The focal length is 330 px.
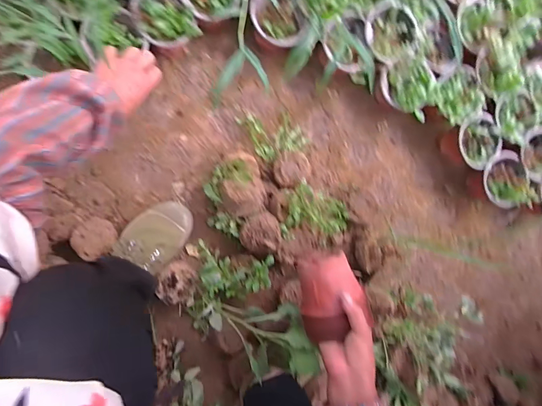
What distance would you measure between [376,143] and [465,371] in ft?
1.536

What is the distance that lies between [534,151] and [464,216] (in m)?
0.176

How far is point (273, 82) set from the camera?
0.637 metres

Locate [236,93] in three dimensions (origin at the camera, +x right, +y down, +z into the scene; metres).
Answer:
(-0.065, -0.210, 0.631)

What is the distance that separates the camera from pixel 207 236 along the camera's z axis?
2.035 feet

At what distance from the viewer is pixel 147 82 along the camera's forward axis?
19.52 inches

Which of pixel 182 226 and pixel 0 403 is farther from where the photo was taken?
pixel 182 226

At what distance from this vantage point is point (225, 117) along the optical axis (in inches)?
24.75

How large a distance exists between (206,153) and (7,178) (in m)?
0.386

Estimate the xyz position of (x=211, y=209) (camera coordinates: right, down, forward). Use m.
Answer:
(-0.111, 0.011, 0.621)

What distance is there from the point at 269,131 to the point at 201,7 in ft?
0.774

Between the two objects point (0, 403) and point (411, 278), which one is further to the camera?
point (411, 278)

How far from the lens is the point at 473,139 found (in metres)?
0.642

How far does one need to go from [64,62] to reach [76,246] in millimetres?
294

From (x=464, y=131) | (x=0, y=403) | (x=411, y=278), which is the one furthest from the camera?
(x=411, y=278)

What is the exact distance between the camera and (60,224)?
54.4 centimetres

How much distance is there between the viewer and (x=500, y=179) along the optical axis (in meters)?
0.649

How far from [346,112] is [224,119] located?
0.789ft

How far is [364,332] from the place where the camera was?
42.8 cm

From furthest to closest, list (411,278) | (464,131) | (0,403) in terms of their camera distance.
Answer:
(411,278), (464,131), (0,403)

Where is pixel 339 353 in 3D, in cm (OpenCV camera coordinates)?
(8.9, 19.7, 43.2)

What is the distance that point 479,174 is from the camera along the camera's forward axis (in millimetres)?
640

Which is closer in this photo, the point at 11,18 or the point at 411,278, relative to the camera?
the point at 11,18
